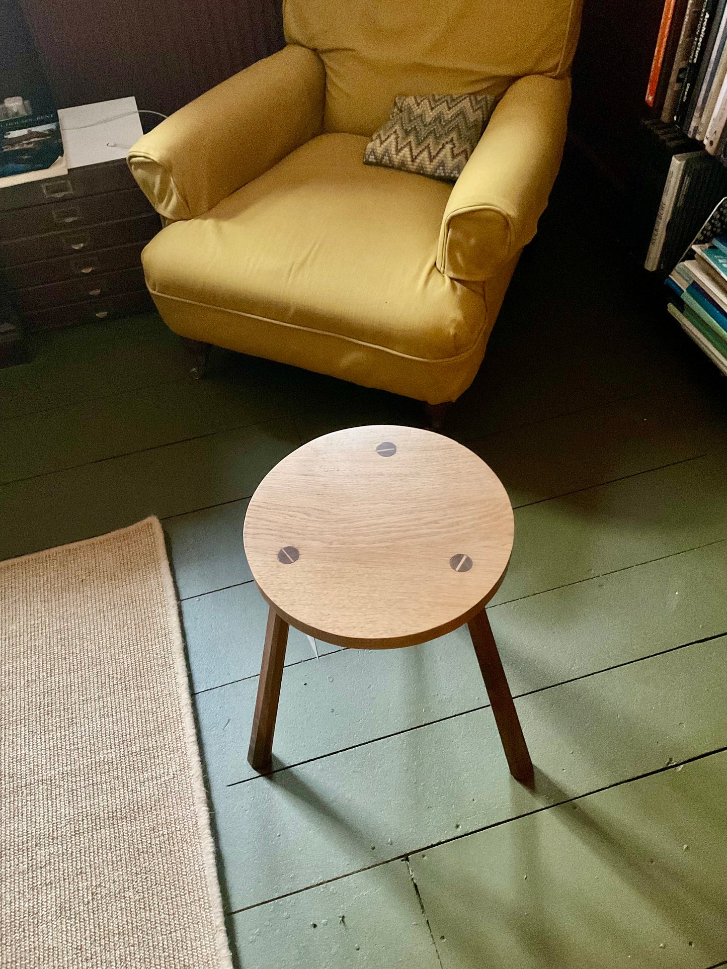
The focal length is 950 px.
camera distance: the armchair seat cushion less than the spot at column 475, row 783? Yes or no?
=> no
camera distance: the white book seen at column 667, row 206 less than the spot at column 401, row 301? Yes or no?
=> no
camera distance: the zigzag patterned pillow less than the spot at column 313, row 687? Yes or no?
=> no
Find the distance between the white book on drawer seen at column 99, row 131 and the armchair seat cushion seen at column 323, row 267. Tell me briefly.
=> About 0.73 m, straight-line.
Work out how far the white book on drawer seen at column 99, row 131 is from the camera's viewpoint. Tell me briefly.
=> Approximately 2.10 m.
In the actual world, the white book seen at column 667, row 206 is how far from the zigzag patterned pillow seen at column 430, row 134? Answer in a sentence.
=> It's about 0.51 m.
how far is it the spot at column 475, row 783 to the spot at column 401, row 301
Answer in a sentence.
=> It's about 0.82 m.
Measure the straight-line distance from the spot at column 309, row 168 to the spot at column 313, row 687. Answer in a sentence.
=> It comes to 1.06 m.
